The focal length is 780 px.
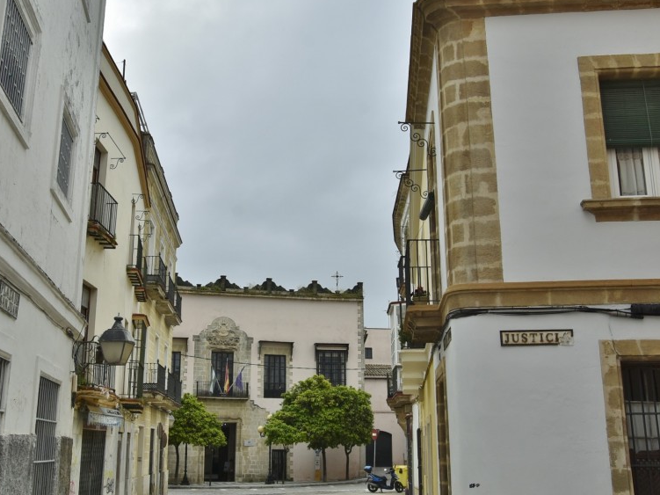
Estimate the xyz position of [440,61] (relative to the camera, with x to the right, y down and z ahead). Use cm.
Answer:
(125, -211, 895)

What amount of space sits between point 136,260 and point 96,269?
136 inches

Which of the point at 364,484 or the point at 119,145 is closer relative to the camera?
the point at 119,145

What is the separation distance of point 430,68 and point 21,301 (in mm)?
5879

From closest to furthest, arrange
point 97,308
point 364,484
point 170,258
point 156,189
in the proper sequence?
point 97,308 < point 156,189 < point 170,258 < point 364,484

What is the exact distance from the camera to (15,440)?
24.4ft

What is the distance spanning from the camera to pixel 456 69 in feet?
28.7

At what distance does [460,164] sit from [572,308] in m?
1.88

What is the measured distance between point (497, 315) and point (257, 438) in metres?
31.0

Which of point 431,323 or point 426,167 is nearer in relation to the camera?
point 431,323

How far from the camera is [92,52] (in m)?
10.9

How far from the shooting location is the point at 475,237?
27.0 feet

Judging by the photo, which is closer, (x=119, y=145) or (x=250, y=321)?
(x=119, y=145)

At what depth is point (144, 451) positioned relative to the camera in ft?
67.9

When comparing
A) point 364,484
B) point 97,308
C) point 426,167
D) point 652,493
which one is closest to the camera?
point 652,493

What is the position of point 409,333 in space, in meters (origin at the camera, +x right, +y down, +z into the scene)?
(1.03, 1.12, 10.28)

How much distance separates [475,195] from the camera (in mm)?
8331

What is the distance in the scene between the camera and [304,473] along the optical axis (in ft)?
124

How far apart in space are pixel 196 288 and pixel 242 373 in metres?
4.96

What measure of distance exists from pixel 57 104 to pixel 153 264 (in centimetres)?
1229

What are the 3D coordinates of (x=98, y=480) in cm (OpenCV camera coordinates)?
(-442, 446, 1486)

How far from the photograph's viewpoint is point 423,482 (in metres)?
16.4

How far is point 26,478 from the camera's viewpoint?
307 inches
